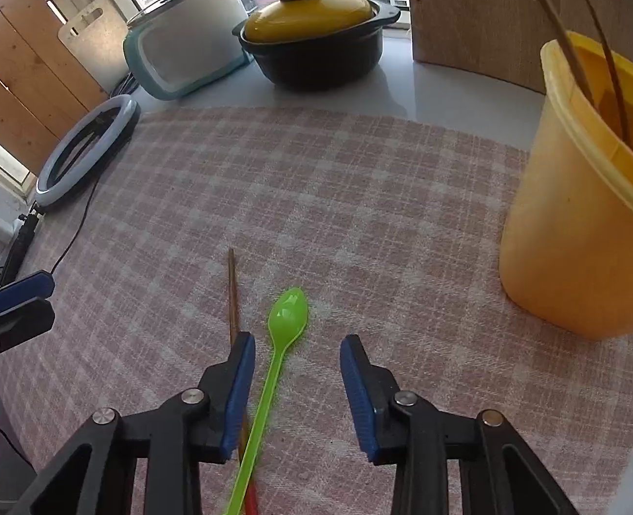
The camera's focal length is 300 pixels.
viewer distance to pixel <330, 250> (centimeters): 21.2
further back: pixel <482, 424> or pixel <157, 497>: pixel <482, 424>
further back: pixel <350, 456> or pixel <499, 153>: pixel <499, 153>
